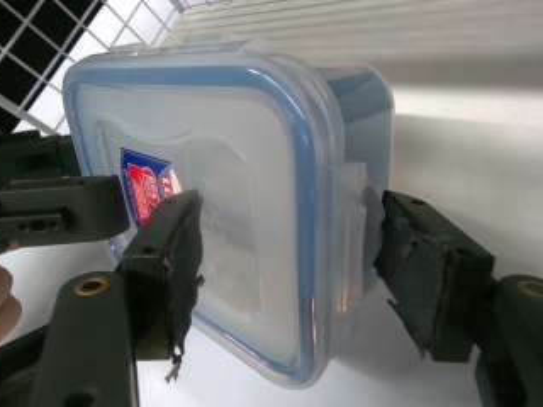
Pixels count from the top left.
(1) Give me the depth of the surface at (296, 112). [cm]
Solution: Around 7.4 cm.
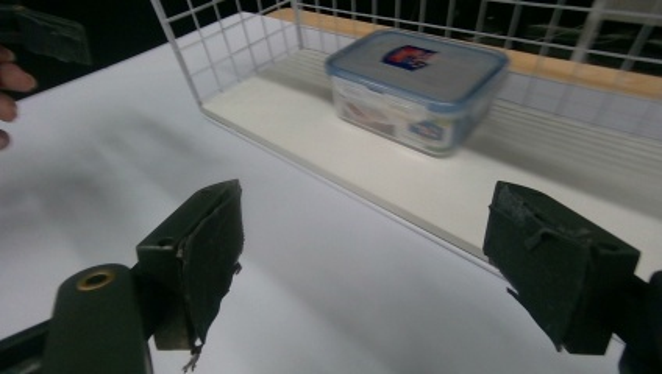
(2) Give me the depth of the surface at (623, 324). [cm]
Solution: Around 6.4 cm.
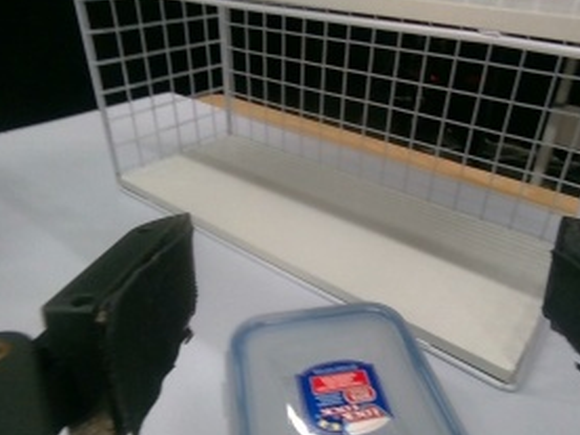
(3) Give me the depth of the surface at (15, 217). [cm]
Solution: Around 42.5 cm.
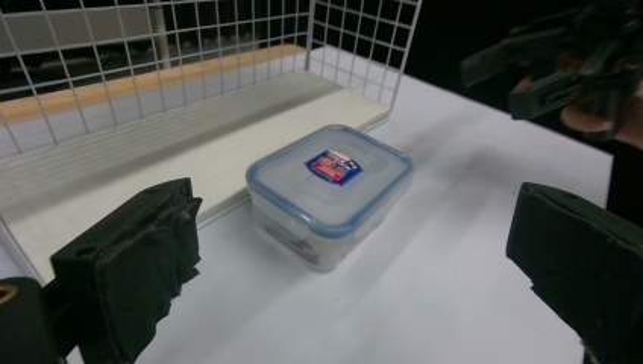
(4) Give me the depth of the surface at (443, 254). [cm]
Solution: Around 26.6 cm.
